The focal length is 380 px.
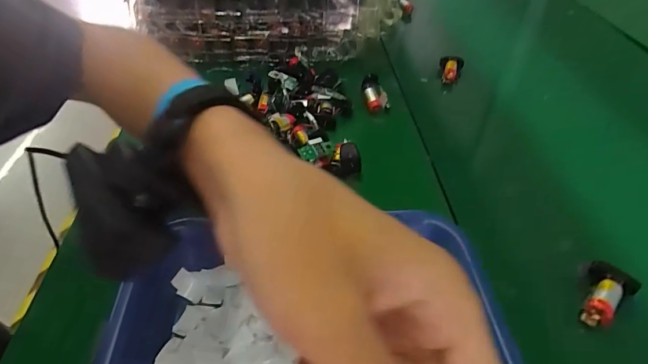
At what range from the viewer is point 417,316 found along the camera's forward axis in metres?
0.125

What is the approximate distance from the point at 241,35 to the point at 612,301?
1.594ft

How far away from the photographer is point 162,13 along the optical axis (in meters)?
0.475

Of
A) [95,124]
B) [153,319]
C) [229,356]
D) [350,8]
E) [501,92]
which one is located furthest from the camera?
[501,92]

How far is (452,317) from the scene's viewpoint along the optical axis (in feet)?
0.389

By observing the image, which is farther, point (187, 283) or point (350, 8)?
point (350, 8)

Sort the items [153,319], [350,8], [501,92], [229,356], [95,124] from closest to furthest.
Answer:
[229,356], [153,319], [350,8], [95,124], [501,92]

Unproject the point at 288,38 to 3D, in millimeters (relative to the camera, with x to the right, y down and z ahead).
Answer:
(-46, -190, 502)

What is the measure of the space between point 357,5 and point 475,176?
0.604 m

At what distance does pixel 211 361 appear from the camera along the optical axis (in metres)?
0.239

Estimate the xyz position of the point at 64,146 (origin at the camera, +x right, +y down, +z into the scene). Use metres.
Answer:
(-0.415, -0.057, 0.607)

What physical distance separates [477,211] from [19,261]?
3.127 ft

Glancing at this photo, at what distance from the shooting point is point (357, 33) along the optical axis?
21.26 inches

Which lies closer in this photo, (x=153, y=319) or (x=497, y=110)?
(x=153, y=319)

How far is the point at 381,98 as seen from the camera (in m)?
0.473

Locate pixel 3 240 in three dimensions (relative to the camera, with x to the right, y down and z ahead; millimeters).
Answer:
(-503, 92, 596)

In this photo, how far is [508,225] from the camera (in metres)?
0.962

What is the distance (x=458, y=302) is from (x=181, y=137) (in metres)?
0.123

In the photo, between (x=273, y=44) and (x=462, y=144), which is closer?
(x=273, y=44)

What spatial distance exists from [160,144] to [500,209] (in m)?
0.950

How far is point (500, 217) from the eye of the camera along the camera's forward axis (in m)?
0.962

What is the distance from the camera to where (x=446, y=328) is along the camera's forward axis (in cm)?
12.1

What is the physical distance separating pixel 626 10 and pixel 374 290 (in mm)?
1226
